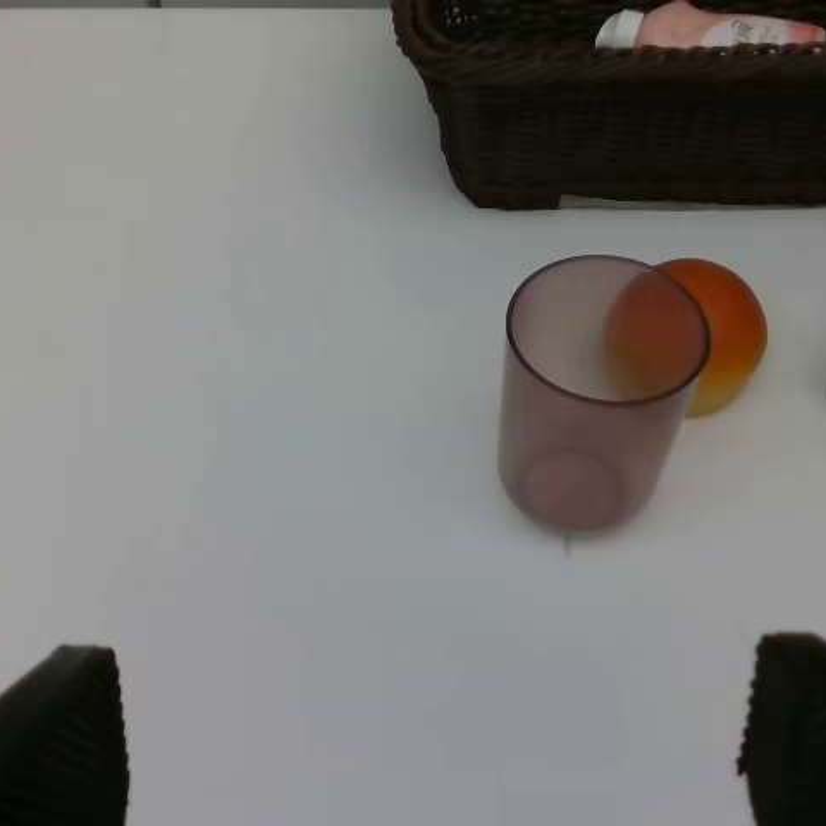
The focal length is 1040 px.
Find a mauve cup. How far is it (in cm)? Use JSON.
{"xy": [608, 339], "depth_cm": 40.7}
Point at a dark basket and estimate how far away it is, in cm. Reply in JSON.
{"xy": [546, 119], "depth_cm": 47.2}
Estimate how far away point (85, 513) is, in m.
0.438
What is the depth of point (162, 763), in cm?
37.7
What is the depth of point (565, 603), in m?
0.411
